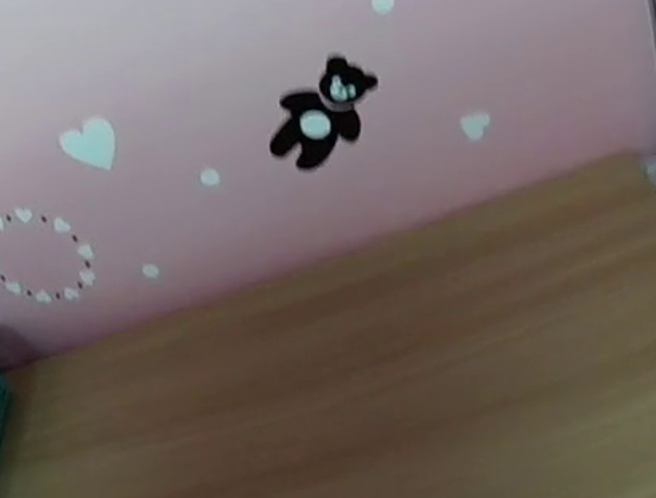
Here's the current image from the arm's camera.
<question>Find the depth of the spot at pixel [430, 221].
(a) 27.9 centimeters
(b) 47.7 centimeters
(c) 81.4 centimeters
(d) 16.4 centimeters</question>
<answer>c</answer>
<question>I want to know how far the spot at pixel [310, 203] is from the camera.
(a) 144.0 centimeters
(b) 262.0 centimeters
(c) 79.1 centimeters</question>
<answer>c</answer>
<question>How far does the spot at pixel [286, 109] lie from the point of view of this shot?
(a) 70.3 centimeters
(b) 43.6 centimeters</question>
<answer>a</answer>
